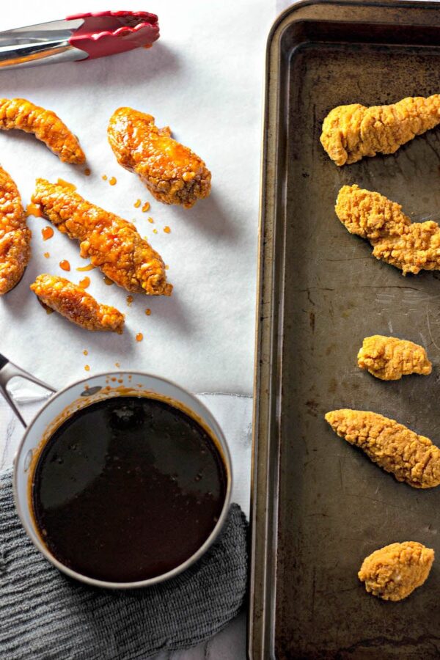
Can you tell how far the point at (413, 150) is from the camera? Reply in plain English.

From the viewpoint of this photo, the point at (413, 150) is 80.6 centimeters away.

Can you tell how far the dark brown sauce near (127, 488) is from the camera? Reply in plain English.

From the viewpoint of this photo, the dark brown sauce near (127, 488) is 67.9 centimeters away.

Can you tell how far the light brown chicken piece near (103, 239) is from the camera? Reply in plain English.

From the viewpoint of this photo, the light brown chicken piece near (103, 239) is 79.9 centimeters away.

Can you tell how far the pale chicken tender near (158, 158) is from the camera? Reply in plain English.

From the viewpoint of this photo, the pale chicken tender near (158, 158) is 79.8 centimeters away.

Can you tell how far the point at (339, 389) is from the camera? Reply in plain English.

From the viewpoint of this photo, the point at (339, 389) is 77.6 centimeters away.

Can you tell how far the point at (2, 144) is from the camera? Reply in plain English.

From the viewpoint of this photo, the point at (2, 144) is 83.2 centimeters away.

